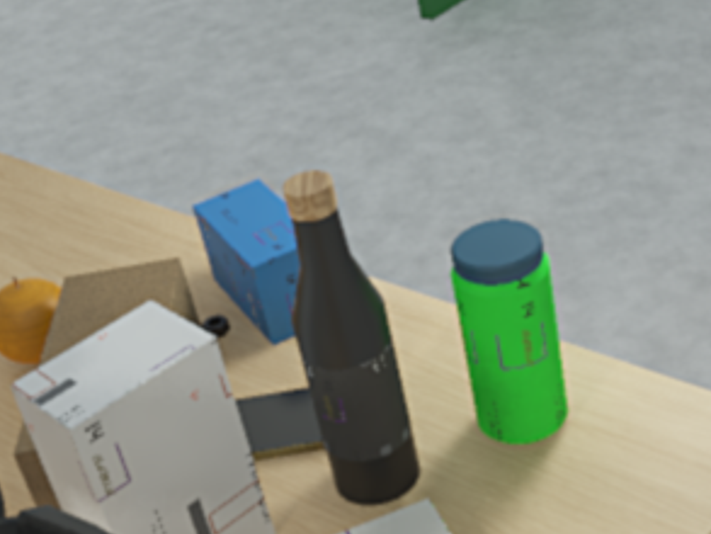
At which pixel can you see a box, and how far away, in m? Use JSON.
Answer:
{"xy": [253, 253], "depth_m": 1.038}

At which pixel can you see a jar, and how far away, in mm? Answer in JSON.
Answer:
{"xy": [510, 331], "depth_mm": 849}

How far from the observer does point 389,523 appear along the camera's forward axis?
0.831 metres

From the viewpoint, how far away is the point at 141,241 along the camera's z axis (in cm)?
124.5

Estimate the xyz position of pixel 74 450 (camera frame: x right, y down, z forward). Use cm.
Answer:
(-15.8, 10.3, 75.9)

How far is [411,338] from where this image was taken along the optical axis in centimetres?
103.6

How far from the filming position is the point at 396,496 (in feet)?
2.905

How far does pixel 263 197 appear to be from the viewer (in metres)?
1.110

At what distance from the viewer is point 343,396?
0.837 metres

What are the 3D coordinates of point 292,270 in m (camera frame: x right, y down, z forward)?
(-0.049, 0.003, 1.040)

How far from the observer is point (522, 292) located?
32.92 inches

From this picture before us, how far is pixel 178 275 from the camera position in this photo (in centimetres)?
104.2
